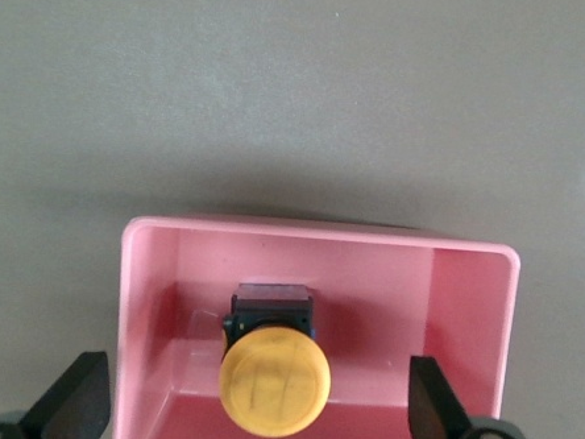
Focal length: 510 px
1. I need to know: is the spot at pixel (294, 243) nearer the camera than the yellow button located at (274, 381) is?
No.
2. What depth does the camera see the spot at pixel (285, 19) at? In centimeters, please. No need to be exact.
24 cm.
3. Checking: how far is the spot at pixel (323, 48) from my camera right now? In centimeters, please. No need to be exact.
24 cm.
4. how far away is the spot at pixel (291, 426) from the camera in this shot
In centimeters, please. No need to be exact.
18 cm.
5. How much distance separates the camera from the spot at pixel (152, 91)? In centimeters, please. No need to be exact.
24 cm.
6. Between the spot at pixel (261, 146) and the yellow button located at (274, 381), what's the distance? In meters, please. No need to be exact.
0.11 m.
